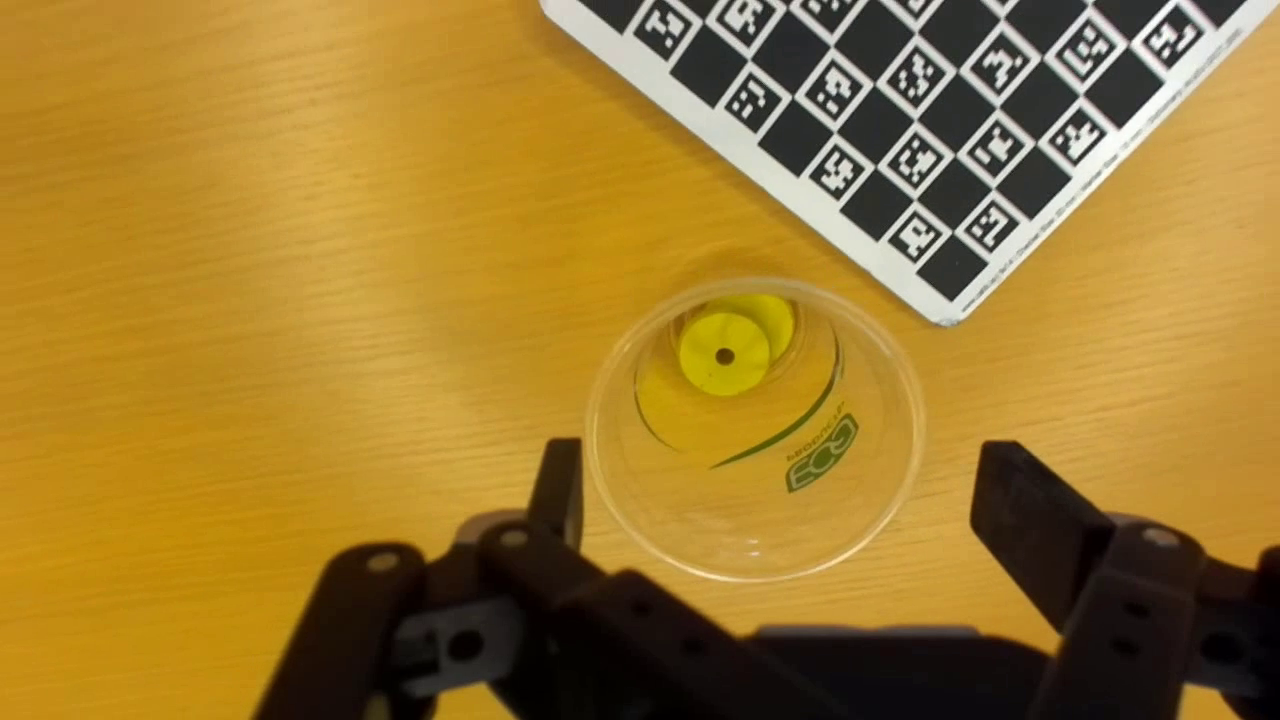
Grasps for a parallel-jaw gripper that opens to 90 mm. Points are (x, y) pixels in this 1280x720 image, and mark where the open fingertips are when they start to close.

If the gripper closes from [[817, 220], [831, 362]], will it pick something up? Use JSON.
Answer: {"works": false, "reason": "slips"}

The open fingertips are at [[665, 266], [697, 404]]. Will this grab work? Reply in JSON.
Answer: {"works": true}

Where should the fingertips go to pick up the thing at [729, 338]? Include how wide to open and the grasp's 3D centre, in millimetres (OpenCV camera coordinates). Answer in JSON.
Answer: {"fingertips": [[729, 252], [751, 401]], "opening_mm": 66, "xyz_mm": [40, -15, 304]}

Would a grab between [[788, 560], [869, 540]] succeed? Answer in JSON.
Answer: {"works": false, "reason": "slips"}

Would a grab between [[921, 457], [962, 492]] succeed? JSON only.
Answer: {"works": false, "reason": "slips"}

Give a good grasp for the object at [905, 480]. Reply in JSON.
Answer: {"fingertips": [[838, 514], [879, 547]]}

